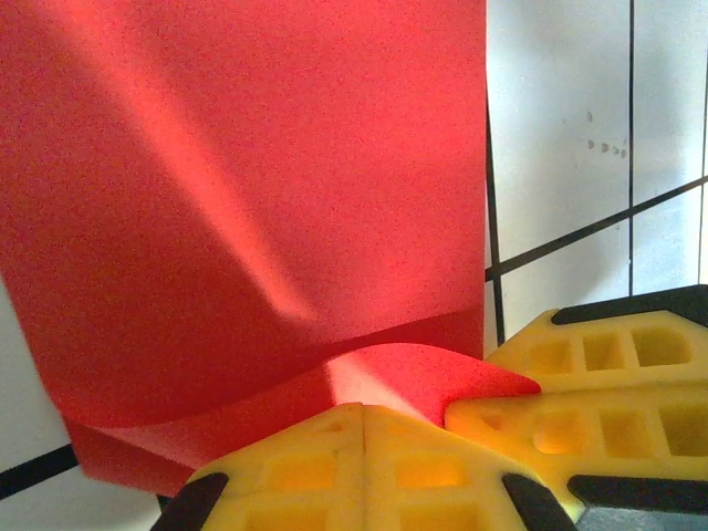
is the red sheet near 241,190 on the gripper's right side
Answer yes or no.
No

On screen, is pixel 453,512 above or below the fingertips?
Below

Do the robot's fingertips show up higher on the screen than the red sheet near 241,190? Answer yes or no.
No

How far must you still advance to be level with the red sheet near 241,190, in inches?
0.3 in

